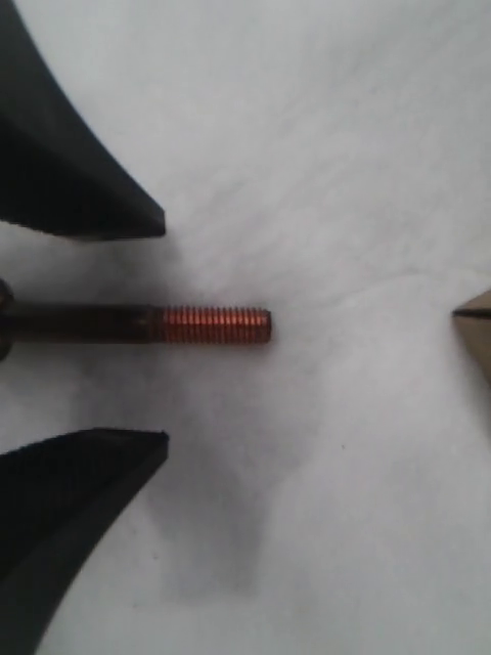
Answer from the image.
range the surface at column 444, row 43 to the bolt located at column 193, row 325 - 10.1 cm
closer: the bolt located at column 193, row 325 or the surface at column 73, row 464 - The surface at column 73, row 464
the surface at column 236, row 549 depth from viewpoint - 14.4 cm
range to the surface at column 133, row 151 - 13.9 cm
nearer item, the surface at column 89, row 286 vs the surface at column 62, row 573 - The surface at column 62, row 573
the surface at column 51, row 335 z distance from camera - 13.1 cm
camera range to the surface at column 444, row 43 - 13.7 cm
